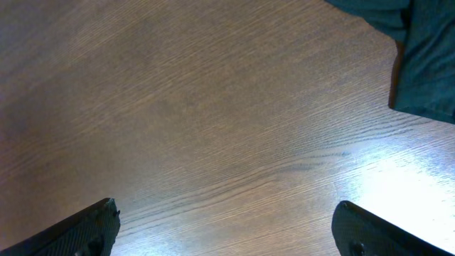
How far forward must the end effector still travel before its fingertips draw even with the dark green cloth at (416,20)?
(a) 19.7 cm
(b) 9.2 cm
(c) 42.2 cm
(a) 19.7 cm
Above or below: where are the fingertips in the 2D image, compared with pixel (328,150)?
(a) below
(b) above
(a) below
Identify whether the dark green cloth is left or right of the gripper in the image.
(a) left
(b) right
(b) right
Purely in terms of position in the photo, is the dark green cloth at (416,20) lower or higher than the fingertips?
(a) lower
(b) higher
(b) higher
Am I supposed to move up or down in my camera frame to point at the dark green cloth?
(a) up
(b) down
(a) up
